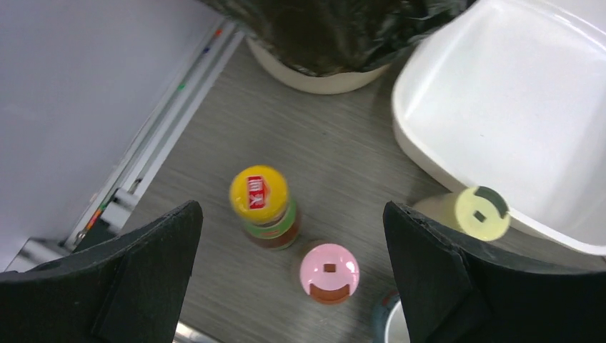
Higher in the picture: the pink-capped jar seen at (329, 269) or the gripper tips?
The gripper tips are higher in the picture.

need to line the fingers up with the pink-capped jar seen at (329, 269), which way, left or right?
Right.

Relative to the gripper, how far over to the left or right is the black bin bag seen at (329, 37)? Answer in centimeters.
Something like 2.5 cm right.

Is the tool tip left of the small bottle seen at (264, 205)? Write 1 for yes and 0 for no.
0

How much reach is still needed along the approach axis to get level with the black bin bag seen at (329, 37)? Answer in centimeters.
15.9 cm.

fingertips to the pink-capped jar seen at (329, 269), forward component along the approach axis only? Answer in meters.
0.015 m ahead.

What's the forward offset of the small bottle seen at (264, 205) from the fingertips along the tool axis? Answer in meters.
Roughly 0.014 m.

